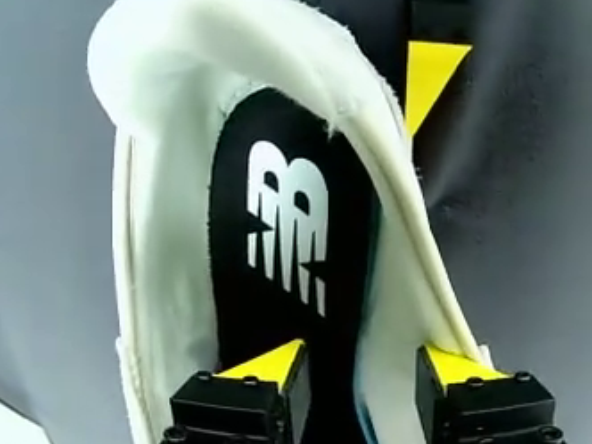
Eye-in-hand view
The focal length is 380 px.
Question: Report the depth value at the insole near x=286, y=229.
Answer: Roughly 132 millimeters.

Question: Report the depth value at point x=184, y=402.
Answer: Roughly 79 millimeters.

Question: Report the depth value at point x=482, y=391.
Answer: Roughly 75 millimeters.

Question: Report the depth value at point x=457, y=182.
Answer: Roughly 151 millimeters.

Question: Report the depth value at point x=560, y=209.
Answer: Roughly 144 millimeters.

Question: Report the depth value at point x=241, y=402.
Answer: Roughly 81 millimeters.

